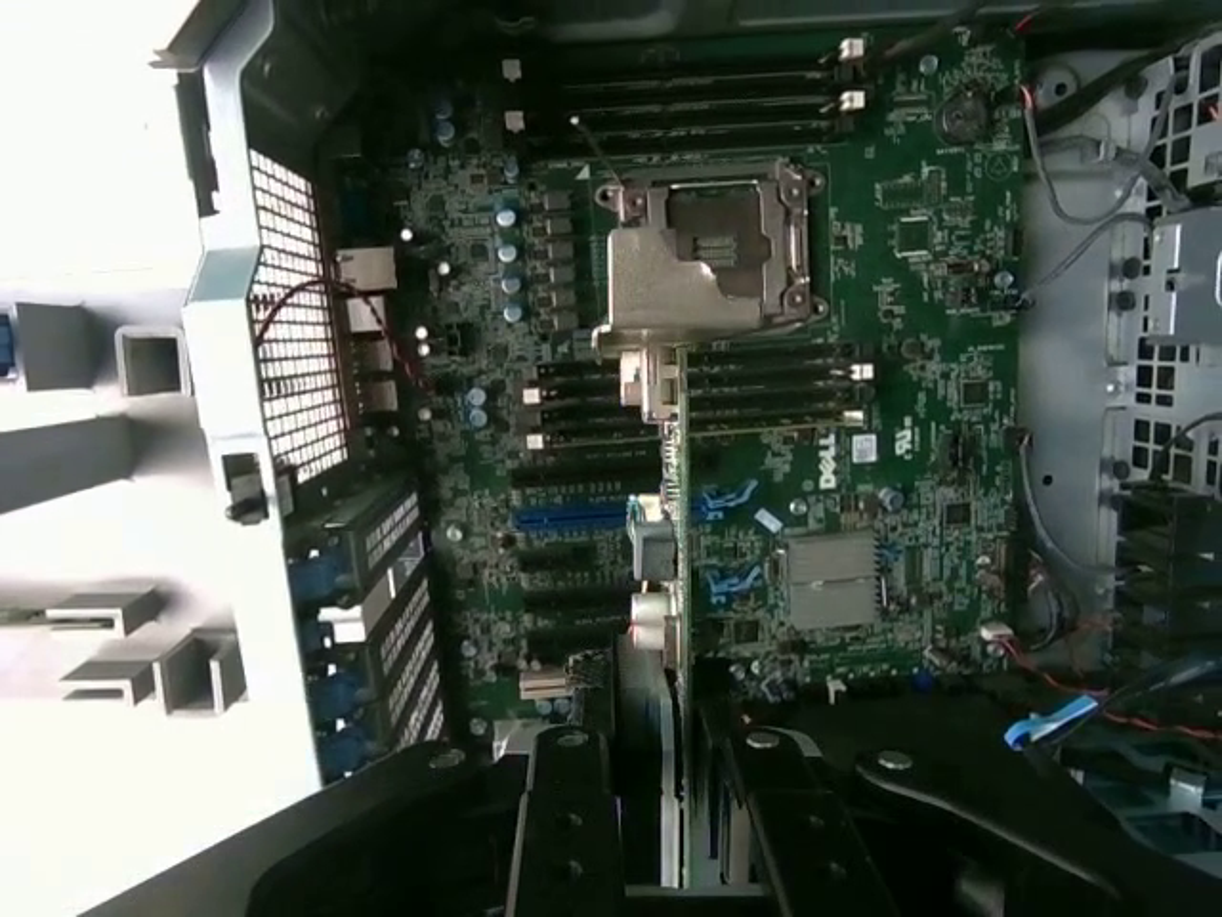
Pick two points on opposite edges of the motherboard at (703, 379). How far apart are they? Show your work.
Physical span ~ 30.1 cm
Edge pixels: (363, 401), (1017, 359)
Span in the image = sqrt((1017 - 363)**2 + (401 - 359)**2) = 655 px
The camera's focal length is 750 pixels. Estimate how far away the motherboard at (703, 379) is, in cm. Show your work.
Distance from the camera = focal length * physical span / span in the image = 750 * 30.1 / 655 = 34.5 cm
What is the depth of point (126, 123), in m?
0.34
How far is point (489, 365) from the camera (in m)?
0.34
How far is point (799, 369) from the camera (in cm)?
34.6
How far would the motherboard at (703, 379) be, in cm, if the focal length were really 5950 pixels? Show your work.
Distance from the camera = focal length * physical span / span in the image = 5950 * 30.1 / 655 = 273.4 cm
